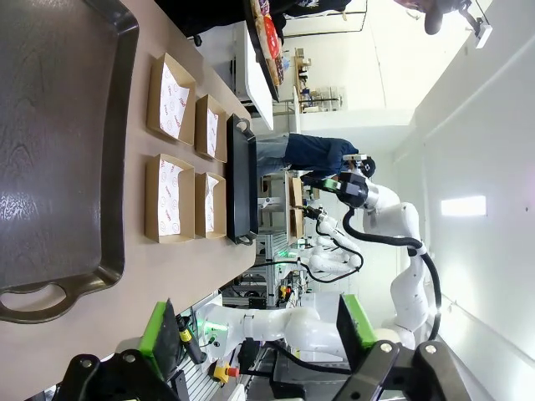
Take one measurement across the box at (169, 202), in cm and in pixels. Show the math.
Actual size: about 15.7 cm
Opposite edges: (169, 155), (169, 242)
Size in the image = 242 - 155 = 87 px
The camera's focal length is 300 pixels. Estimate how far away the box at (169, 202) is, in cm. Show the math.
Depth = focal length * actual size / size in the image = 300 * 15.7 / 87 = 54.1 cm
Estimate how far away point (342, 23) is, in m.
4.516
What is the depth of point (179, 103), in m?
0.563
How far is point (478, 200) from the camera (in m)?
2.364
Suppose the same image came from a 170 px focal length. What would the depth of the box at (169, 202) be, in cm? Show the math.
Depth = focal length * actual size / size in the image = 170 * 15.7 / 87 = 30.7 cm
